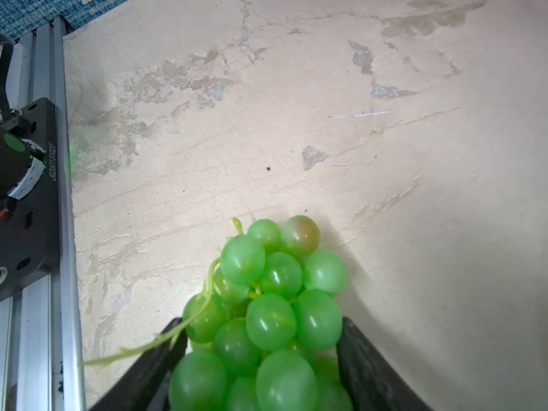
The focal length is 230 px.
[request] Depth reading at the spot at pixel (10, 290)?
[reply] about 14.8 cm
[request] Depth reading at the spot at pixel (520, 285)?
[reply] about 11.0 cm
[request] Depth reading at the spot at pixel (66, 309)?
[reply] about 14.3 cm
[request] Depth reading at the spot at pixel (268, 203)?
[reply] about 14.7 cm
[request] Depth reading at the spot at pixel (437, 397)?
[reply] about 9.9 cm
